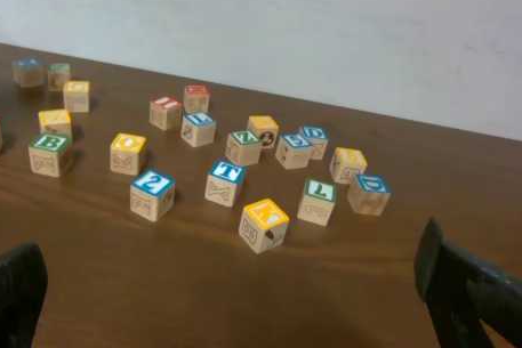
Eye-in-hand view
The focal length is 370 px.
Should you shift left or right to be lined up with the yellow block at pixel [265, 211]?
=> I'm going with right.
from the fingertips, is the cube at pixel [224, 183] under 100 millimetres away
Return a boolean.
=> false
In the direction the gripper is pointing, how far off is the yellow block at pixel [265, 211], in millimetres? A rough figure will do.
=> The yellow block at pixel [265, 211]: 190 millimetres.
